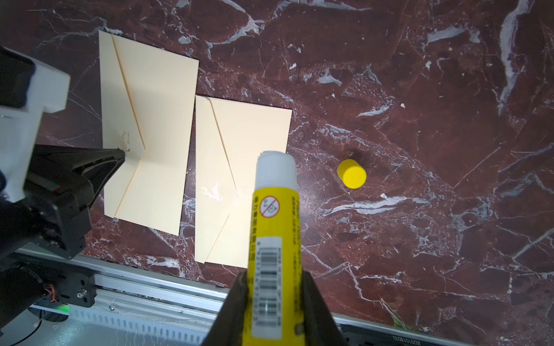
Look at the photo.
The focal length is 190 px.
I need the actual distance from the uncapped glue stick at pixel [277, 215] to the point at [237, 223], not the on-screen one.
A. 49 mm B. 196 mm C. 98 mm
B
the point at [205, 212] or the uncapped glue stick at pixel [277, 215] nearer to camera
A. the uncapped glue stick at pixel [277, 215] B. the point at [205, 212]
A
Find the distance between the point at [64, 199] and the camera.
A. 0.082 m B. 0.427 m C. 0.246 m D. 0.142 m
D
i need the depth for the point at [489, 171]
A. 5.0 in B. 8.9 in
B
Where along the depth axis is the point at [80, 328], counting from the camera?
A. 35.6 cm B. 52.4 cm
A
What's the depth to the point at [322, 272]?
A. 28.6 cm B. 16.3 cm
A
